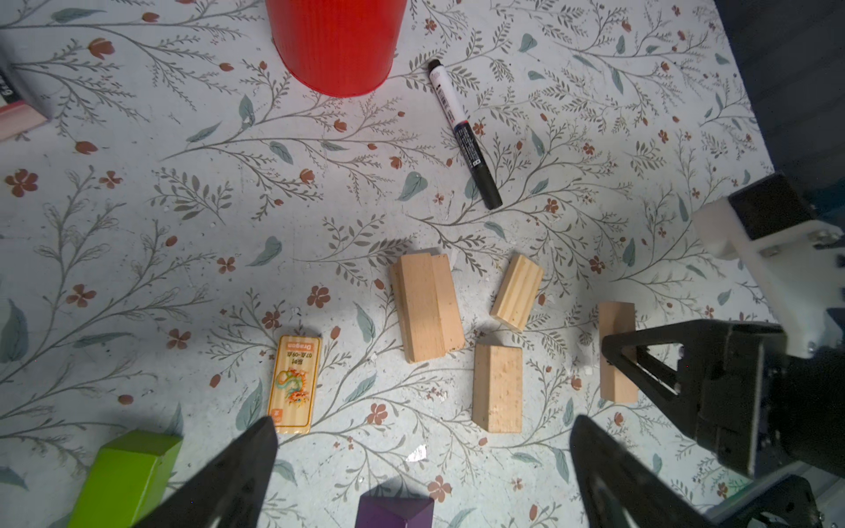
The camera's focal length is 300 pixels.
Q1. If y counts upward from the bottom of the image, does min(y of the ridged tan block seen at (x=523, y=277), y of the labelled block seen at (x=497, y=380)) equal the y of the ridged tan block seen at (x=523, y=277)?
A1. No.

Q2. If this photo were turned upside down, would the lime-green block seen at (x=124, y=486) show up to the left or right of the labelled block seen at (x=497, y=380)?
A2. Right.

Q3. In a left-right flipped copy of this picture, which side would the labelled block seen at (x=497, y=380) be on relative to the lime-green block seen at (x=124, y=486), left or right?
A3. Left.

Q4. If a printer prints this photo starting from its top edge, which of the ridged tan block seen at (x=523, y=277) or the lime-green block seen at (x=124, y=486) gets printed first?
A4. The ridged tan block.

